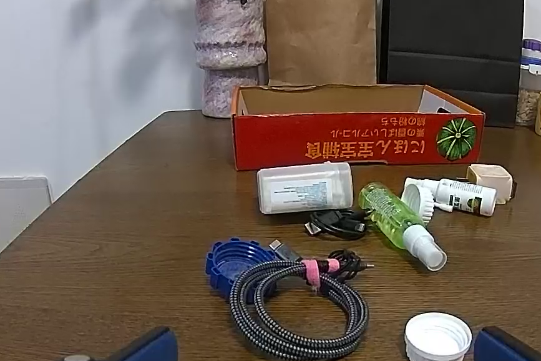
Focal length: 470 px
Prompt: Viewed in portrait after a clockwise quarter-turn, does the red cardboard box at pixel [358, 149] lie toward the top or bottom?
Response: bottom

Prompt: Judging sizes from this photo as if everything were the same distance away, would you underestimate or overestimate the size of the green spray bottle at pixel [395, 221] relative to the white screw cap at pixel [437, 341]?
Response: underestimate

Prompt: Trading the positions of the green spray bottle at pixel [395, 221] and the beige cube at pixel [492, 178], which of them, the beige cube at pixel [492, 178] or the green spray bottle at pixel [395, 221], moves to the left?
Response: the beige cube

Prompt: If you cut out the beige cube at pixel [492, 178] and the green spray bottle at pixel [395, 221] and pasted them in a row keeping their left-to-right order, which would be leftmost, the green spray bottle at pixel [395, 221] or the beige cube at pixel [492, 178]?
Response: the green spray bottle

